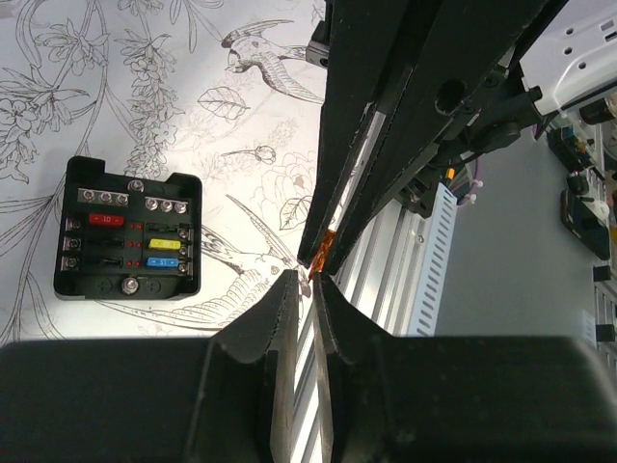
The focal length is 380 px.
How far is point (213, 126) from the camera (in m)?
0.335
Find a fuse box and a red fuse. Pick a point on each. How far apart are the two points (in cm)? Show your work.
Fuse box: pixel (129, 243), depth ≈ 24.9 cm
Red fuse: pixel (97, 219), depth ≈ 23.5 cm
Gap across the image ≈ 2.0 cm
Depth gap = 24.9 − 23.5 = 1.4 cm
Straight-line distance = √(gap across the image² + depth gap²) = √(2.0² + 1.4²) = 2.4 cm
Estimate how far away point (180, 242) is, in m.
0.265
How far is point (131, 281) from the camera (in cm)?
24.4
